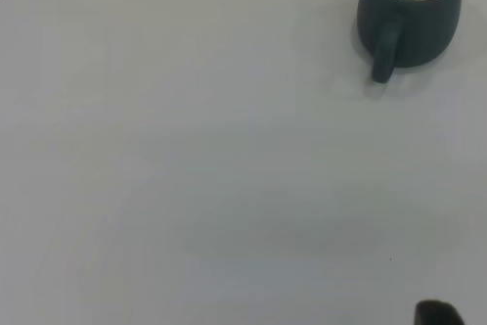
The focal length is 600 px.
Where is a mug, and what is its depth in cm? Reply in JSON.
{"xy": [410, 2], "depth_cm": 47.0}
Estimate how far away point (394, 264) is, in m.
0.45
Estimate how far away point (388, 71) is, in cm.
50.8
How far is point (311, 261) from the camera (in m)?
0.45
